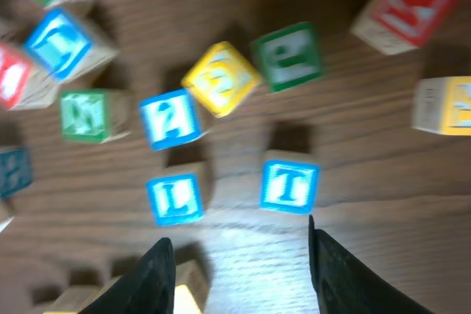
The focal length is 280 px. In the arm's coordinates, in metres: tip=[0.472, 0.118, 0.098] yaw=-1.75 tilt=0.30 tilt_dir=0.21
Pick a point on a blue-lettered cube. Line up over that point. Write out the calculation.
Blue-lettered cube: at (291, 171)
Spot straight below the gripper: (253, 183)
Error right in the image ≈ 0.024 m
Error up in the image ≈ 0.015 m
Image right, in the arm's axes = (cos(yaw), sin(yaw)) = (cos(-1.75), sin(-1.75)) = (-0.178, -0.984)
Image up, in the arm's axes = (-sin(yaw), cos(yaw)) = (0.984, -0.178)
Move = error right × image right + error up × image up = 0.024 × (-0.178, -0.984) + 0.015 × (0.984, -0.178) = (0.010, -0.026) m
Goal = tip + move = (0.472, 0.118) + (0.010, -0.026) = (0.482, 0.092) m
Length of the move = √(0.010² + (-0.026)²) = 0.028 m
Lined up before moving (within 0.02 m)? 0.028 ≥ 0.02, so no
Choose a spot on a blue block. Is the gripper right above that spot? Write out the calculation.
Blue block: at (174, 195)
Spot straight below the gripper: (253, 183)
Error right in the image ≈ -0.045 m
Error up in the image ≈ -0.002 m
Image right, in the arm's axes = (cos(yaw), sin(yaw)) = (cos(-1.75), sin(-1.75)) = (-0.178, -0.984)
Image up, in the arm's axes = (-sin(yaw), cos(yaw)) = (0.984, -0.178)
Move = error right × image right + error up × image up = -0.045 × (-0.178, -0.984) + (-0.002) × (0.984, -0.178) = (0.006, 0.045) m
Goal = tip + move = (0.472, 0.118) + (0.006, 0.045) = (0.478, 0.163) m
Length of the move = √(0.006² + 0.045²) = 0.045 m
Lined up (within 0.02 m)? 0.045 ≥ 0.02, so no
